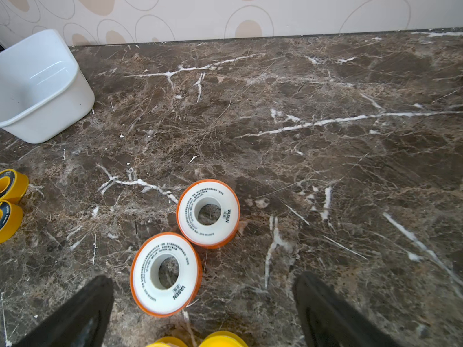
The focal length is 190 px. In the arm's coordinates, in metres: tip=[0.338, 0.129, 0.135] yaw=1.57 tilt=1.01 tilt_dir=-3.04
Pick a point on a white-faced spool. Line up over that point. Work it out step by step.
White-faced spool: at (207, 192)
Spot straight below the gripper: (224, 290)
Error right in the picture ≈ -0.013 m
Error up in the picture ≈ 0.093 m
Picture right, in the arm's axes = (cos(yaw), sin(yaw)) = (cos(1.57), sin(1.57)) = (0.001, 1.000)
Picture up, in the arm's axes = (-sin(yaw), cos(yaw)) = (-1.000, 0.001)
Move = error right × picture right + error up × picture up = -0.013 × (0.001, 1.000) + 0.093 × (-1.000, 0.001) = (-0.093, -0.013) m
Goal = tip + move = (0.338, 0.129) + (-0.093, -0.013) = (0.245, 0.116) m
Distance to move = √((-0.093)² + (-0.013)²) = 0.094 m
Lined up already (within 0.02 m)? 0.094 ≥ 0.02, so no
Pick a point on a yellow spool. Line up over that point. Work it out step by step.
Yellow spool: at (6, 187)
Spot straight below the gripper: (224, 290)
Error right in the picture ≈ -0.324 m
Error up in the picture ≈ 0.126 m
Picture right, in the arm's axes = (cos(yaw), sin(yaw)) = (cos(1.57), sin(1.57)) = (0.001, 1.000)
Picture up, in the arm's axes = (-sin(yaw), cos(yaw)) = (-1.000, 0.001)
Move = error right × picture right + error up × picture up = -0.324 × (0.001, 1.000) + 0.126 × (-1.000, 0.001) = (-0.126, -0.324) m
Goal = tip + move = (0.338, 0.129) + (-0.126, -0.324) = (0.212, -0.195) m
Distance to move = √((-0.126)² + (-0.324)²) = 0.348 m
Lined up already (within 0.02 m)? 0.348 ≥ 0.02, so no
